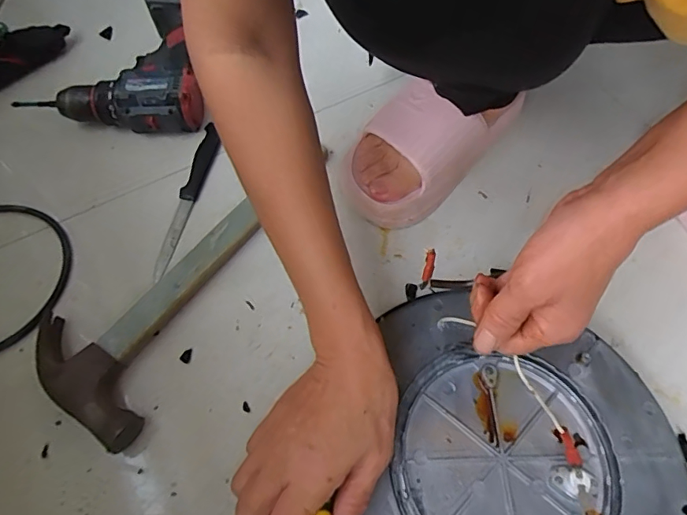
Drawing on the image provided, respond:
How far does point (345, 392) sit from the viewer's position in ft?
1.02

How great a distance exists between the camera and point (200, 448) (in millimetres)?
393

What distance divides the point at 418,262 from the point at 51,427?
0.34m

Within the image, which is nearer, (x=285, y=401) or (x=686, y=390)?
(x=285, y=401)

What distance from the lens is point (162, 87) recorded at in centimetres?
48.5

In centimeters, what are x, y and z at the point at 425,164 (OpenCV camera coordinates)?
(8.0, -9.1, 45.1)

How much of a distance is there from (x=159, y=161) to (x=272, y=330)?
0.759ft

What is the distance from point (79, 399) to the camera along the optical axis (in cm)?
37.7

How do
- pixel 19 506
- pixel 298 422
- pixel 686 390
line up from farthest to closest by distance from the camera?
1. pixel 686 390
2. pixel 19 506
3. pixel 298 422

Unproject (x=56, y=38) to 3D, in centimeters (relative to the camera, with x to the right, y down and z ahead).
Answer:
(-35.2, -27.1, 57.4)

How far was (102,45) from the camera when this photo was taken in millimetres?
597

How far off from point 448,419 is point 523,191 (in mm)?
266

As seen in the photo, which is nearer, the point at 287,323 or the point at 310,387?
the point at 310,387

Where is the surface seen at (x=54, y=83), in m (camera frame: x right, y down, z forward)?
(-0.357, -0.219, 0.585)

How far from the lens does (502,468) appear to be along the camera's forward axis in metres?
0.35

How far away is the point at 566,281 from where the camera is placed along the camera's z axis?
0.25 meters

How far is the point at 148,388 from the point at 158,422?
2.9cm

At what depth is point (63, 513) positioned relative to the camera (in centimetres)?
37.3

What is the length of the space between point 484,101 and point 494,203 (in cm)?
12.1

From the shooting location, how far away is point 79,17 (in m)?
0.59

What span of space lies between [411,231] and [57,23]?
50.4cm

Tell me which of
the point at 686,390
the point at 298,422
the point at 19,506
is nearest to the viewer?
the point at 298,422
